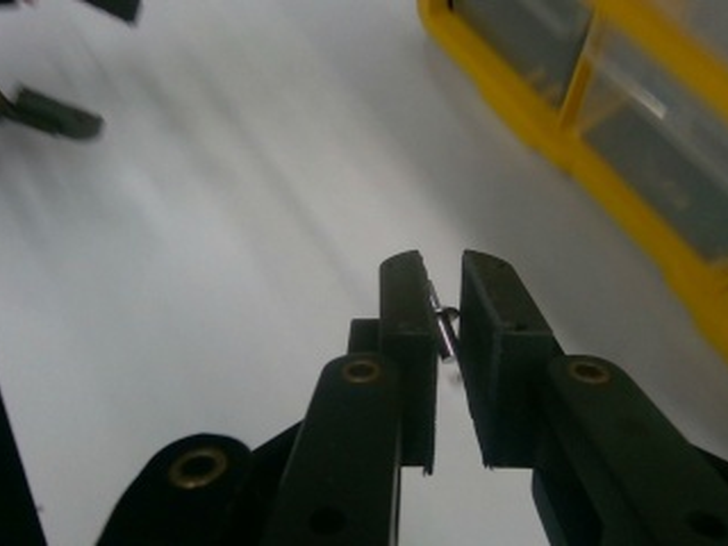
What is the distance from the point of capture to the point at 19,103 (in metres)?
0.259

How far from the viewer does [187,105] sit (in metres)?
0.362

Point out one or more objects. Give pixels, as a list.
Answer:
- small metal screw [442, 333]

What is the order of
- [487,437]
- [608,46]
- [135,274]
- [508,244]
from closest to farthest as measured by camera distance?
[487,437] → [608,46] → [508,244] → [135,274]

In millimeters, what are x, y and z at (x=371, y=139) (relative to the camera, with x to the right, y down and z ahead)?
(6, -89, 331)

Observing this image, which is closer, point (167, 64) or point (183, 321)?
point (183, 321)

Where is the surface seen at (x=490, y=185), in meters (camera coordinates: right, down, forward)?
(0.080, -0.055, 0.306)

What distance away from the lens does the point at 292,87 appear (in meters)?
0.356

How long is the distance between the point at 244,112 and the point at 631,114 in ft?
0.816

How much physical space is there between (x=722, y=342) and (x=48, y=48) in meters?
0.501

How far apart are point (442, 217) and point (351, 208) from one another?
5.8 centimetres

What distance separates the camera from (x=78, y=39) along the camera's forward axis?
15.65 inches

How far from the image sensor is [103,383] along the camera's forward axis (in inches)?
11.65

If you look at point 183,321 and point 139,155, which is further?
point 139,155

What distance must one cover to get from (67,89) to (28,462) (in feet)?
0.862

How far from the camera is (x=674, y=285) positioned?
0.252 m

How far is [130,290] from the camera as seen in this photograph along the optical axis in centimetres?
31.5

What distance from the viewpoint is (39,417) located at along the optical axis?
11.55 inches
